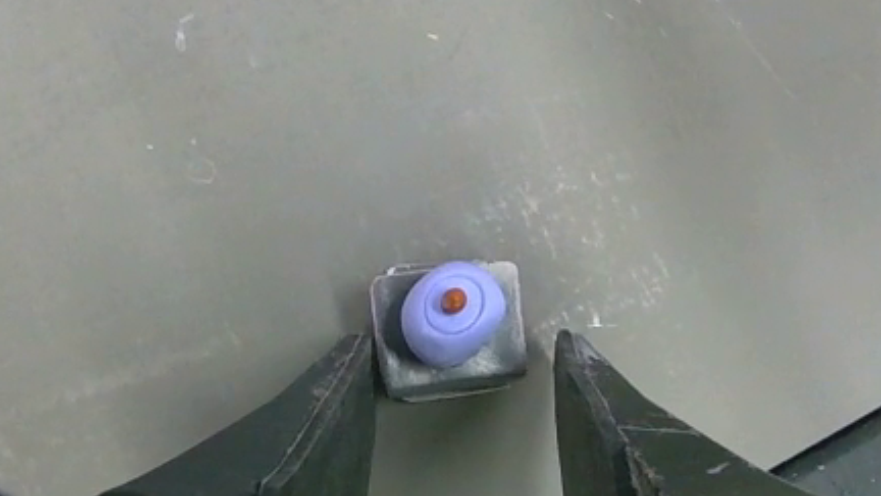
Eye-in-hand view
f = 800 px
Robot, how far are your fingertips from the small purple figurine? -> ~0.024 m
